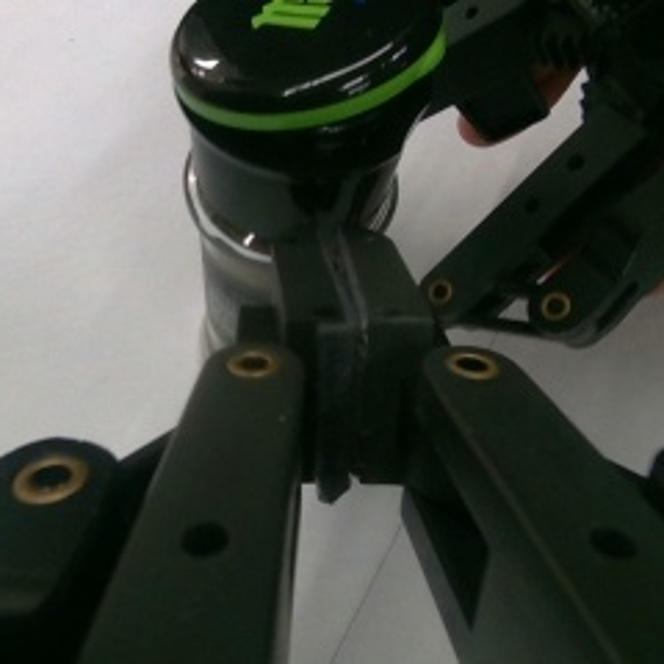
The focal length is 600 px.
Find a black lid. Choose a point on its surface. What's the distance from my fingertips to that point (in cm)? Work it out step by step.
Where the fingertips would meet: pixel (314, 306), depth ≈ 10.8 cm
Black lid: pixel (286, 65), depth ≈ 8.3 cm
Forward = object depth − fingertip depth = 8.3 − 10.8 = -2.5 cm
Right of the fingertips ≈ -0.5 cm
Down from the fingertips ≈ -3.2 cm
Straight-line distance = √(forward² + right² + down²) = √((-2.5)² + (-0.5)² + (-3.2)²) = 4.1 cm
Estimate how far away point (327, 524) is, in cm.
16.5
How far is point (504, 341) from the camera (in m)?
0.194
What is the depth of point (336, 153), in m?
0.089
